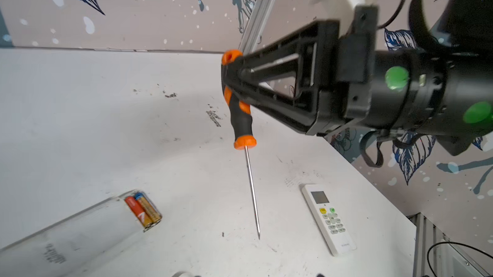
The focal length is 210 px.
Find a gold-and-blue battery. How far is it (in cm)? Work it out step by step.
Location: (154, 215)
Edge pixels: (136, 193), (158, 221)
Apparent size = sqrt((158 - 136)**2 + (221 - 193)**2) = 36 px
Actual size ~ 4.3 cm
Distance from the camera = focal length * actual size / apparent size = 210 * 4.3 / 36 = 25.1 cm
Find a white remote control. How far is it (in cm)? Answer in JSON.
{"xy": [333, 228], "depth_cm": 36.7}
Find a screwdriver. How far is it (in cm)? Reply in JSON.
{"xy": [241, 119], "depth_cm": 17.7}
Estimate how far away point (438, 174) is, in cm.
52.6
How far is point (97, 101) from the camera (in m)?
0.33
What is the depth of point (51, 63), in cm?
33.5
